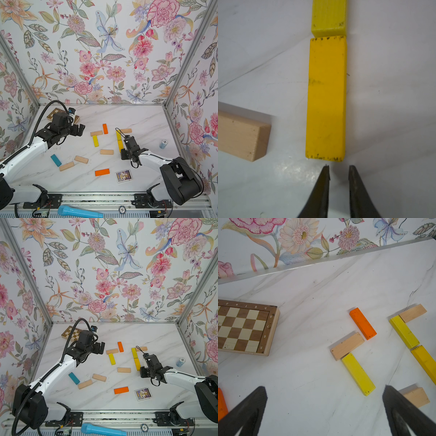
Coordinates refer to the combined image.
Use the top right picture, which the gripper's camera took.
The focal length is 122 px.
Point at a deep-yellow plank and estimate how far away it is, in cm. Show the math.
Location: (326, 98)
Edge pixels: (308, 98), (345, 98)
Size in pixels = 345 - 308 = 37 px
Actual size: about 3.0 cm
Depth = focal length * actual size / size in pixels = 122 * 3.0 / 37 = 9.9 cm
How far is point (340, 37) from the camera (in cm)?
9.3
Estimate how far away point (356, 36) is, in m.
0.10
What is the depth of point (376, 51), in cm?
10.0
